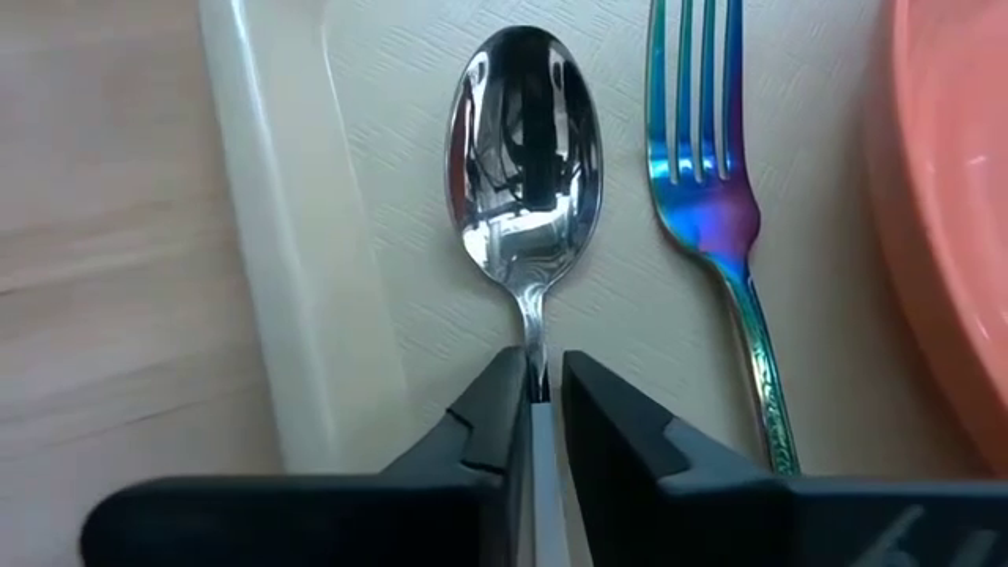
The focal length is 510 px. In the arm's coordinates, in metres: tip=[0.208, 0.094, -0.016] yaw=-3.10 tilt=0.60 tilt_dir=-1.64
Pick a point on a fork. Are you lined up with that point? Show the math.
Fork: at (712, 205)
Spot straight below the gripper: (552, 378)
Offset right in the picture: about 0.041 m
Offset up in the picture: about 0.041 m
Picture right, in the arm's axes = (cos(yaw), sin(yaw)) = (cos(-3.10), sin(-3.10)) = (-0.999, -0.042)
Picture up, in the arm's axes = (-sin(yaw), cos(yaw)) = (0.042, -0.999)
Move = offset right * picture right + offset up * picture up = 0.041 * (-0.999, -0.042) + 0.041 * (0.042, -0.999) = (-0.039, -0.043) m
New position = tip + move = (0.208, 0.094) + (-0.039, -0.043) = (0.169, 0.051) m
Distance to move = sqrt((-0.039)^2 + (-0.043)^2) = 0.058 m
Lined up (within 0.02 m)? 0.058 >= 0.02, so no
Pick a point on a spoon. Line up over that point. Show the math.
Spoon: at (525, 150)
Spot straight below the gripper: (552, 378)
Offset right in the picture: about -0.007 m
Offset up in the picture: about 0.049 m
Picture right, in the arm's axes = (cos(yaw), sin(yaw)) = (cos(-3.10), sin(-3.10)) = (-0.999, -0.042)
Picture up, in the arm's axes = (-sin(yaw), cos(yaw)) = (0.042, -0.999)
Move = offset right * picture right + offset up * picture up = -0.007 * (-0.999, -0.042) + 0.049 * (0.042, -0.999) = (0.009, -0.049) m
New position = tip + move = (0.208, 0.094) + (0.009, -0.049) = (0.217, 0.045) m
Distance to move = sqrt(0.009^2 + (-0.049)^2) = 0.050 m
Lined up already (within 0.02 m)? 0.050 >= 0.02, so no
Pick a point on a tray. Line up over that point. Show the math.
Tray: at (284, 270)
Spot straight below the gripper: (552, 378)
Offset right in the picture: about -0.057 m
Offset up in the picture: about 0.021 m
Picture right, in the arm's axes = (cos(yaw), sin(yaw)) = (cos(-3.10), sin(-3.10)) = (-0.999, -0.042)
Picture up, in the arm's axes = (-sin(yaw), cos(yaw)) = (0.042, -0.999)
Move = offset right * picture right + offset up * picture up = -0.057 * (-0.999, -0.042) + 0.021 * (0.042, -0.999) = (0.058, -0.019) m
New position = tip + move = (0.208, 0.094) + (0.058, -0.019) = (0.266, 0.075) m
Distance to move = sqrt(0.058^2 + (-0.019)^2) = 0.061 m
Lined up already (within 0.02 m)? 0.061 >= 0.02, so no
